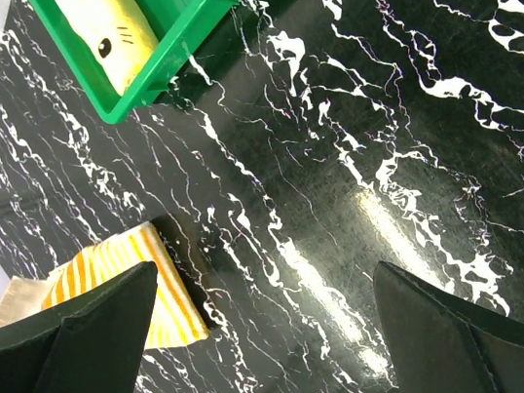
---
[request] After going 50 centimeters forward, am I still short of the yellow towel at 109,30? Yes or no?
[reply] no
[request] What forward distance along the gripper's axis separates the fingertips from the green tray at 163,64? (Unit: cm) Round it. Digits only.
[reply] 26
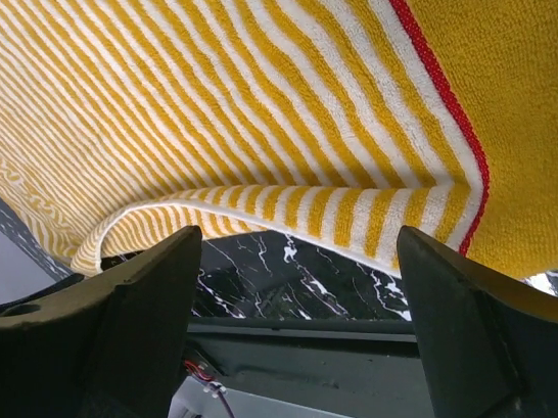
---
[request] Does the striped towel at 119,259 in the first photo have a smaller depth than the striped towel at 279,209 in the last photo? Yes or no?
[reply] no
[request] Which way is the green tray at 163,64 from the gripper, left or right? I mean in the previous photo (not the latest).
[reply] left
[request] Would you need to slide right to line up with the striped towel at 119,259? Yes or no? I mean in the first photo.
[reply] no
